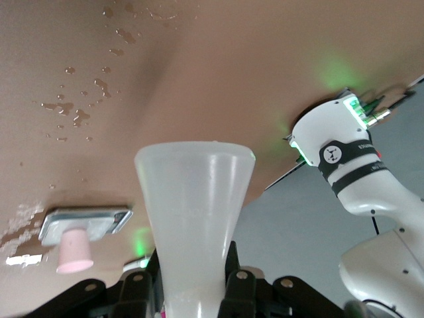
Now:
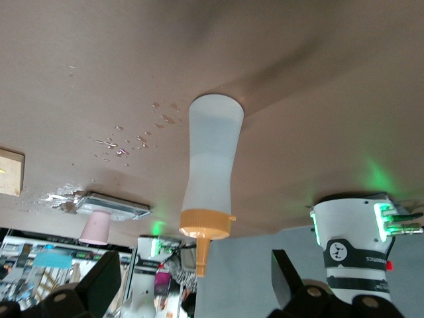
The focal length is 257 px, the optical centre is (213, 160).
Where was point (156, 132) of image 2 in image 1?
[116, 63]
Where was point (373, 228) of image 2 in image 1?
[352, 121]
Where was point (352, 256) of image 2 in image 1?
[346, 151]
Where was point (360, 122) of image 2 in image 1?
out of view
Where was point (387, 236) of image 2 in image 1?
[366, 126]
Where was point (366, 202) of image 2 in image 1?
[336, 102]
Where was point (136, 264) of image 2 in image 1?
hidden
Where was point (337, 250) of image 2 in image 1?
[331, 153]
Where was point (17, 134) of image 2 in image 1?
out of view
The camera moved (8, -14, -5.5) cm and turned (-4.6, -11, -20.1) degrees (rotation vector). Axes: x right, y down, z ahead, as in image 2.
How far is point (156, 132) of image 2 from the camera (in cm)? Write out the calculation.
In image 1: (116, 63)
Lens distortion: small
Without the rotation = (116, 63) rotated by (4.6, 11, 20.1) degrees = (208, 24)
Shift in y = 24 - 132 = -108 px
Pixels from centre = 24 - 160 = -136 px
Depth = (focal length * move down - pixels from centre * move ahead) / shift = (257 * (-14) - (-136) * (-5.5)) / (-108) = (-3598 - 748) / (-108) = -4346 / (-108) = 40.2 cm
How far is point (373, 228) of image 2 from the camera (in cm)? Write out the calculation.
In image 1: (352, 121)
Lens distortion: small
Without the rotation = (352, 121) rotated by (4.6, 11, 20.1) degrees = (435, 161)
Shift in y = 161 - 228 = -67 px
Pixels from centre = 161 - 160 = 1 px
Depth = (focal length * move down - pixels from centre * move ahead) / shift = (257 * (-14) - 1 * (-5.5)) / (-67) = (-3598 - (-5.5)) / (-67) = -3592.5 / (-67) = 53.6 cm
